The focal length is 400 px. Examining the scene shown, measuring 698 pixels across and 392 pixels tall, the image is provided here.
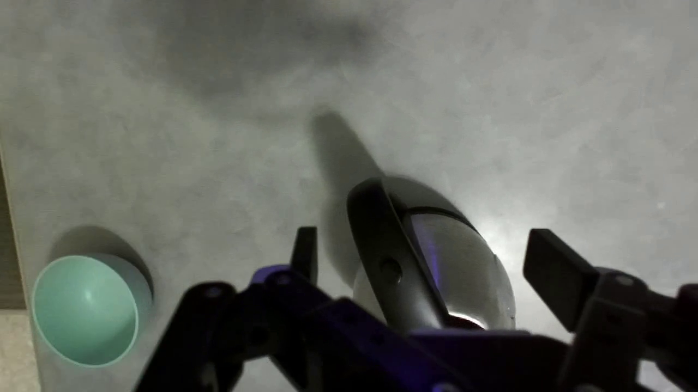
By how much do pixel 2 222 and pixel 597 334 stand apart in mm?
1275

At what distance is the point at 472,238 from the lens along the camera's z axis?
0.40m

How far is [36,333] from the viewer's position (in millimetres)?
586

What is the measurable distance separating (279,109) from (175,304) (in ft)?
1.01

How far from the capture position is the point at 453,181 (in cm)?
48.2

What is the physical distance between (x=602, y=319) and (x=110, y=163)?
0.59m

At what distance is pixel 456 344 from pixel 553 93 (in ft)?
1.45

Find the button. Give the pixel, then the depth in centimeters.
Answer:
(390, 270), 28.4 centimeters

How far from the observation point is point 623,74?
44.1 centimetres

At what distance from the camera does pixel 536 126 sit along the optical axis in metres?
0.46

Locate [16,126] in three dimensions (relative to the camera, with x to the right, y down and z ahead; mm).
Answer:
(-463, -100, 553)

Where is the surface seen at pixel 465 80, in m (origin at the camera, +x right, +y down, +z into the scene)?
(0.133, -0.136, 0.464)

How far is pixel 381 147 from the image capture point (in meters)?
0.49

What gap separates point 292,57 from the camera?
48.7 cm

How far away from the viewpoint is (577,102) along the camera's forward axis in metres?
0.45

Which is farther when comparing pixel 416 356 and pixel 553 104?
pixel 553 104

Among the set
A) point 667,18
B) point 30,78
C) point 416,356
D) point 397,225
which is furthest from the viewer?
point 30,78

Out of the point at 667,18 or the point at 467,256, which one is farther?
the point at 667,18
